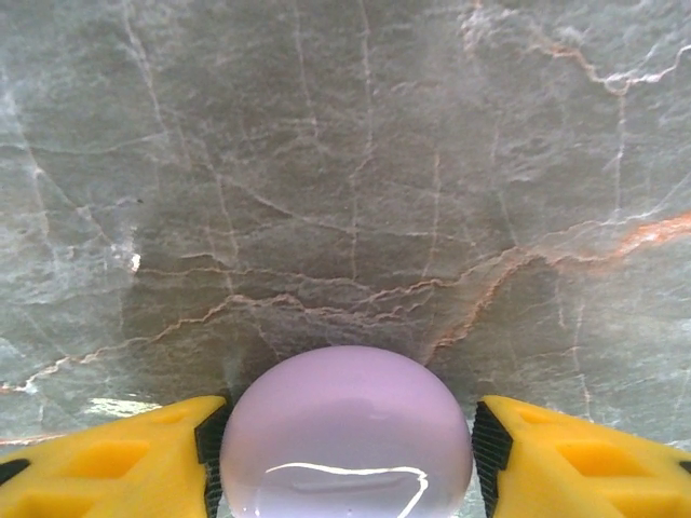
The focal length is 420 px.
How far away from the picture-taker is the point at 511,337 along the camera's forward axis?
8.8cm

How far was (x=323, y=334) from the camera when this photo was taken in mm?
85

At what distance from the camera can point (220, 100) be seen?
0.065 m

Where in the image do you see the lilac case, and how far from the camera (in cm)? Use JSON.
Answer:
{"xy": [346, 426], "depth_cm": 7.4}

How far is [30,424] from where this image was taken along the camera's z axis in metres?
0.091

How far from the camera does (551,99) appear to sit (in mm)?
68

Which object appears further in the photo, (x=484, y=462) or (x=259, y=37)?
(x=484, y=462)

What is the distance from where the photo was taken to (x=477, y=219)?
7.6cm

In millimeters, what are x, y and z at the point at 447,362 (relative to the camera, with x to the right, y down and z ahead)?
(21, 23, 89)

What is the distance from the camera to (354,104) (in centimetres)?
6.7

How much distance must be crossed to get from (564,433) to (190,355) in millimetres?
71

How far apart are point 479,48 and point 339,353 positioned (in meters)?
0.057

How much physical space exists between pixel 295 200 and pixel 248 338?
0.100 feet

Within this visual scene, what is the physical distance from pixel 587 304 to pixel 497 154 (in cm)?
3.8

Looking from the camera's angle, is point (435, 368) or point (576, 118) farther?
point (435, 368)

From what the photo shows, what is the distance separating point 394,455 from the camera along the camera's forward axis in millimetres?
75

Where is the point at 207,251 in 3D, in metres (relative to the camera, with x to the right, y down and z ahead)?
(-0.026, -0.001, 0.076)
